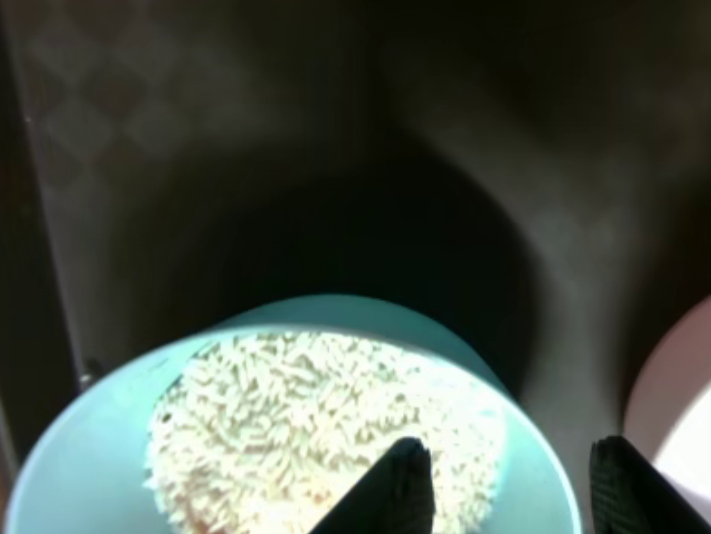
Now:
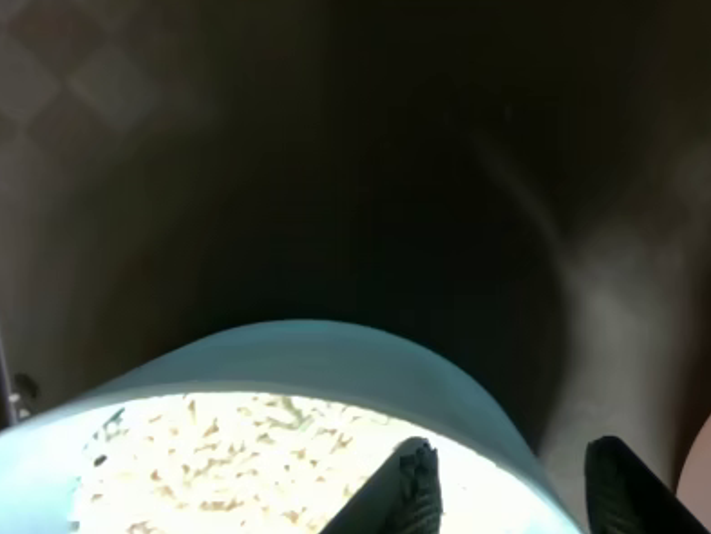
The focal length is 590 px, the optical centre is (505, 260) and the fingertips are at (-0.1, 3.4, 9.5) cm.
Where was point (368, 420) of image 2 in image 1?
[373, 376]
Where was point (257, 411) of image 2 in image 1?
[286, 372]
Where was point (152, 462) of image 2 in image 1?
[206, 416]
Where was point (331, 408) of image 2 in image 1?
[344, 367]
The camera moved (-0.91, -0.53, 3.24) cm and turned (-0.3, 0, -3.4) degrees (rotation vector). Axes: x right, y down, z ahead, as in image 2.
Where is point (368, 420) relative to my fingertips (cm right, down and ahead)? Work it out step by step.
In image 1: (373, 376)
Lens distortion: small
With the camera's turn undone = (373, 376) rotated by (0.3, 0, 3.4) degrees = (367, 365)
Disparity in y = 365 − 420 = -55 px
Pixels from centre = 365 − 260 = 105 px
Depth = (focal length × move down − pixels from centre × move ahead) / disparity = (590 × (-0.53) − 105 × 3.24) / (-55) = (-312.7 − 340.2) / (-55) = -652.9 / (-55) = 11.9 cm
Right of the camera = (x − centre x) × depth / focal length = (368 − 505) × 11.9 / 590 = -2.8 cm
Down from the camera = (y − centre y) × depth / focal length = (420 − 260) × 11.9 / 590 = 3.2 cm
Offset = (right, down, depth) − fingertips = (-2.8, 3.2, 11.9) − (-0.1, 3.4, 9.5) = (-2.7, -0.2, 2.4) cm
Between the fingers? no
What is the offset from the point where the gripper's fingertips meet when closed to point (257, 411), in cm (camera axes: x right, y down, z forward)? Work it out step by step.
In image 1: (286, 372)
Lens distortion: small
With the camera's turn undone = (286, 372) rotated by (0.3, 0, 3.4) degrees = (280, 356)
Disparity in y = 356 − 411 = -55 px
Pixels from centre = 356 − 260 = 96 px
Depth = (focal length × move down − pixels from centre × move ahead) / disparity = (590 × (-0.53) − 96 × 3.24) / (-55) = (-312.7 − 311.04) / (-55) = -623.74 / (-55) = 11.3 cm
Right of the camera = (x − centre x) × depth / focal length = (257 − 505) × 11.3 / 590 = -4.7 cm
Down from the camera = (y − centre y) × depth / focal length = (411 − 260) × 11.3 / 590 = 2.9 cm
Offset = (right, down, depth) − fingertips = (-4.7, 2.9, 11.3) − (-0.1, 3.4, 9.5) = (-4.6, -0.5, 1.8) cm
Between the fingers? no
